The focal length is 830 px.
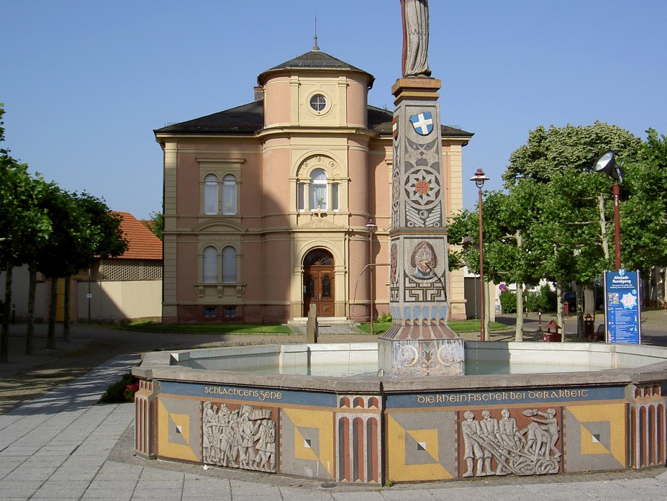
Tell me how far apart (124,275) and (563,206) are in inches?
1226

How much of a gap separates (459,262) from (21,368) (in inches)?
688

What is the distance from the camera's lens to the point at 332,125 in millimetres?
42039

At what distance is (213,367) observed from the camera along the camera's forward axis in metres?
14.3

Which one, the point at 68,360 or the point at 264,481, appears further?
the point at 68,360

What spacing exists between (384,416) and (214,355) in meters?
6.22

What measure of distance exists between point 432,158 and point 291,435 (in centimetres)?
509

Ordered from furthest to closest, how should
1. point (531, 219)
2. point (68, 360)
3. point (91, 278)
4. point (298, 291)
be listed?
1. point (91, 278)
2. point (298, 291)
3. point (531, 219)
4. point (68, 360)

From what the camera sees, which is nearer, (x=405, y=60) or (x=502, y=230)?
(x=405, y=60)

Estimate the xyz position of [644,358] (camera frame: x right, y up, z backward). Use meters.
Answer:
(5.05, -1.76, -13.52)

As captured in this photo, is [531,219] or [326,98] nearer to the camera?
[531,219]

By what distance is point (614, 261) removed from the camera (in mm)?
26088

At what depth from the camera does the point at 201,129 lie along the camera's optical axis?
43.6 metres

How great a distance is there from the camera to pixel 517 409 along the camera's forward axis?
29.4 feet

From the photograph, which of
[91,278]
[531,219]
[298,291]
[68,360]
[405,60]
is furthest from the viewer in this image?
[91,278]

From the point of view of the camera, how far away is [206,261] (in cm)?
4401

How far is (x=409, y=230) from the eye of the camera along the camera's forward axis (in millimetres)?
12212

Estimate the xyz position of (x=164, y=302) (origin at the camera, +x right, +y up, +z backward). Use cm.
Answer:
(-877, -270, -4361)

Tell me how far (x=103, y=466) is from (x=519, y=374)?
5100 mm

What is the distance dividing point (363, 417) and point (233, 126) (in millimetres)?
36723

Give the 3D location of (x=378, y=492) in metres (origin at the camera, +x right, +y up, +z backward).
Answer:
(0.46, -2.46, -8.56)

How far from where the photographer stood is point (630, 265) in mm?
24357

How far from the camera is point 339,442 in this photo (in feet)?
28.9
